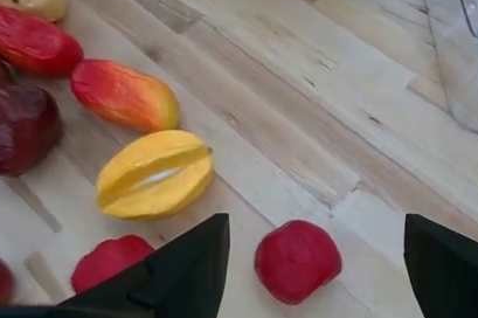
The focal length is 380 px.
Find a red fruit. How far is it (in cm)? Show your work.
Location: (298, 258)
Edge pixels: (263, 283), (328, 236)
Apparent size = √((328 − 263)² + (283 − 236)²) = 80 px
Real size ≈ 6.0 cm
Distance from the camera = focal length × real size / apparent size = 380 × 6.0 / 80 = 28.5 cm
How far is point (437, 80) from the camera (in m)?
0.40
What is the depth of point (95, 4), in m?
0.46
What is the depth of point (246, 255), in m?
0.33
